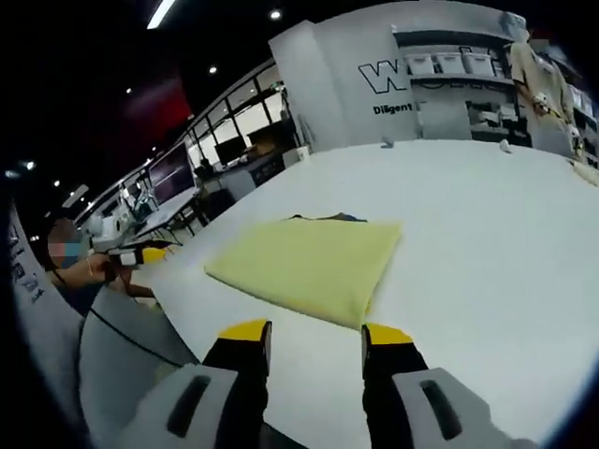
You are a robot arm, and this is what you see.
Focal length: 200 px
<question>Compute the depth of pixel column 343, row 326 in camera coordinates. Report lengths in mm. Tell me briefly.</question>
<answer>About 124 mm from the camera.</answer>
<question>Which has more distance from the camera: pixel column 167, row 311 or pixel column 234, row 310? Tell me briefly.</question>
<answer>Farther: pixel column 167, row 311</answer>
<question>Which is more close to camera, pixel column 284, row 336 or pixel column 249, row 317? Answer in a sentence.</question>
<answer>It looks like pixel column 284, row 336 is nearer.</answer>
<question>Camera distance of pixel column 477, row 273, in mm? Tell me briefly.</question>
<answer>Looks like 104 mm.</answer>
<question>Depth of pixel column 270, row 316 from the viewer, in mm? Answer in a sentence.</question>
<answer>It's about 148 mm away.</answer>
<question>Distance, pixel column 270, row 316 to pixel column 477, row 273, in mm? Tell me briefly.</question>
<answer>Just about 166 mm.</answer>
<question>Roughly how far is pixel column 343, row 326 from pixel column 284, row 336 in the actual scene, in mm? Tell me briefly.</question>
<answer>Somewhere around 43 mm.</answer>
